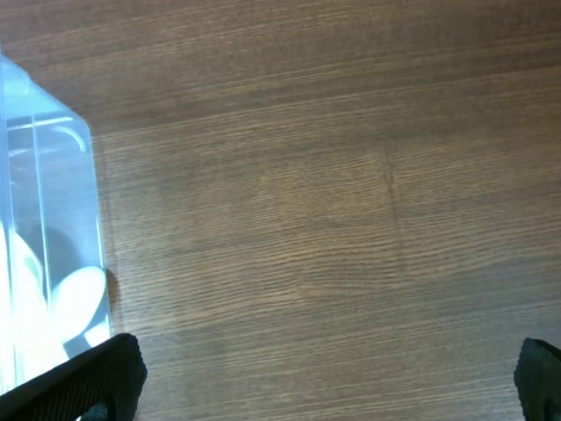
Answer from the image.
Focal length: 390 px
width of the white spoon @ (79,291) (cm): 2.9
